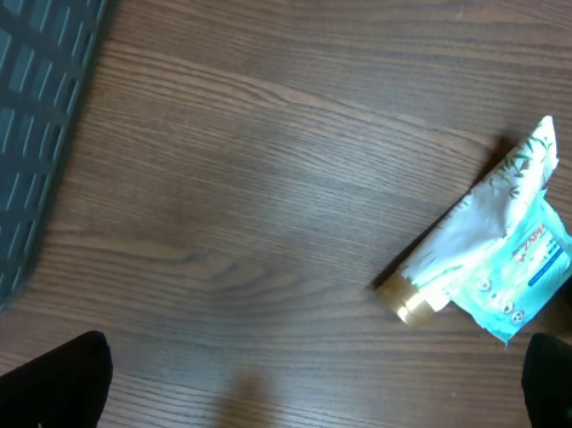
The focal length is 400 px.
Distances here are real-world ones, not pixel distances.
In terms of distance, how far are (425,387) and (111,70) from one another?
403 millimetres

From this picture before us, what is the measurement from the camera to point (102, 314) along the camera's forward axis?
354 mm

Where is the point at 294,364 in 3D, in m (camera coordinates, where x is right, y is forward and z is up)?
(0.008, 0.360, -0.138)

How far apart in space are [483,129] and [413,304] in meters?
0.180

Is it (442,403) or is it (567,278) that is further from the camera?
(442,403)

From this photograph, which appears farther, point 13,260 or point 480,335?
point 480,335

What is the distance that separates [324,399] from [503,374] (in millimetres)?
176

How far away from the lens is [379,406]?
36.4cm

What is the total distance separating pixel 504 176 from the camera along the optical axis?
1.073 feet

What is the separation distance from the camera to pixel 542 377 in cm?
7.7

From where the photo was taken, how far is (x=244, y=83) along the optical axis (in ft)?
1.146

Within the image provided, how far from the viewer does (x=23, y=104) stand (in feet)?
0.836

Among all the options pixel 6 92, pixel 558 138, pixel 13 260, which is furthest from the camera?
pixel 558 138

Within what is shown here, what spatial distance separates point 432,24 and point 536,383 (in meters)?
0.354

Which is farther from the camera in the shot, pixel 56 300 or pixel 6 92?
pixel 56 300

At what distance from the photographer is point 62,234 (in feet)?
1.148

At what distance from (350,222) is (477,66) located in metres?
0.189

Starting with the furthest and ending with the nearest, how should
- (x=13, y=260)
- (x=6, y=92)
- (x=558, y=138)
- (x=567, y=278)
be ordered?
(x=558, y=138) > (x=567, y=278) > (x=13, y=260) > (x=6, y=92)

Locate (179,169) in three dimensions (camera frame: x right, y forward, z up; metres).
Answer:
(-0.092, 0.350, 0.039)

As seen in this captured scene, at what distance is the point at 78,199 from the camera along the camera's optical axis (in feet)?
1.145

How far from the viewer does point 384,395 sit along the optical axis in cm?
36.4

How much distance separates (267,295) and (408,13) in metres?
0.286

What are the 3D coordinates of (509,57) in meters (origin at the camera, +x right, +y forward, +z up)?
(0.210, 0.356, 0.147)
